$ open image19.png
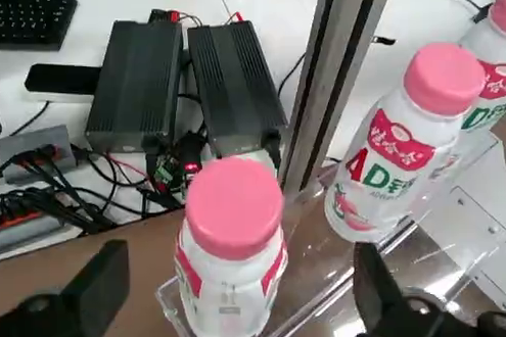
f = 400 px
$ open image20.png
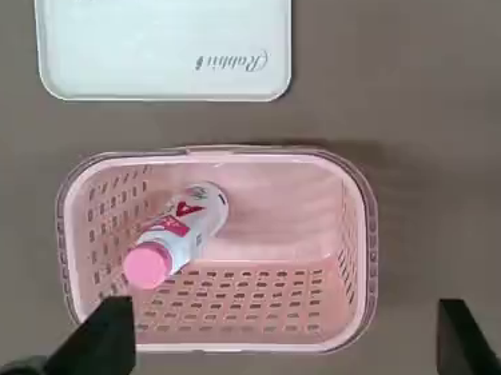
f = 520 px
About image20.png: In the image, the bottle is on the left.
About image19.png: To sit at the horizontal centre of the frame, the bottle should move left.
